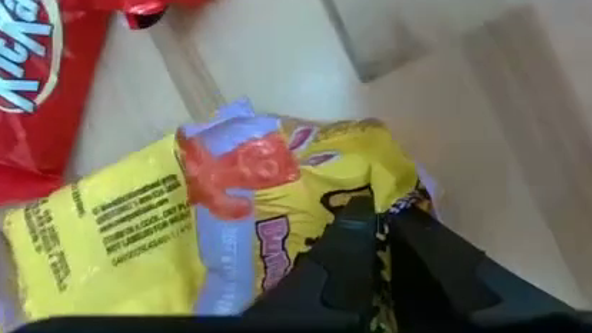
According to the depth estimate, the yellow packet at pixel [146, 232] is 12.0cm from the camera.
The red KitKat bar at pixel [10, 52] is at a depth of 11.6cm.
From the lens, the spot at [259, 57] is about 11.5cm away.
